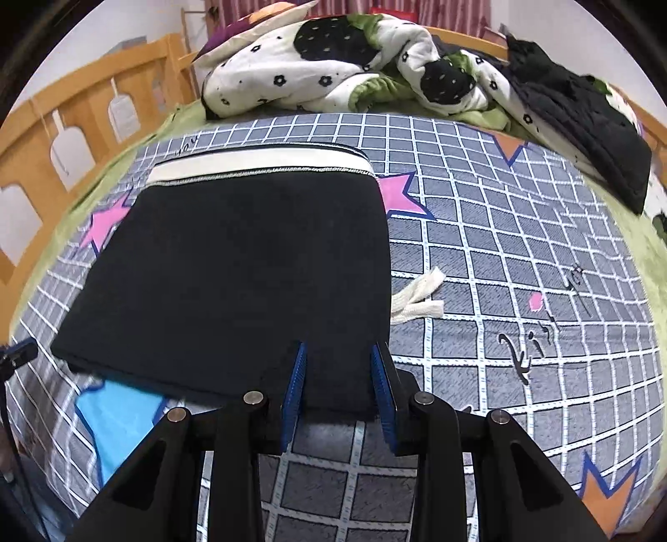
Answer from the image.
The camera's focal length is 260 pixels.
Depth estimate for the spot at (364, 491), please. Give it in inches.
About 4.6 inches from the camera.
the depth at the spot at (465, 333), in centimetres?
Somewhere near 17.7 centimetres.
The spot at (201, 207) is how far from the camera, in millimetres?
Looks like 214 millimetres.
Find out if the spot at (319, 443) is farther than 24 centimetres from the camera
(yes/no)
No
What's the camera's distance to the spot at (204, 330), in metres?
It's roughly 0.144 metres from the lens.
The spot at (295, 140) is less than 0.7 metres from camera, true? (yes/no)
Yes
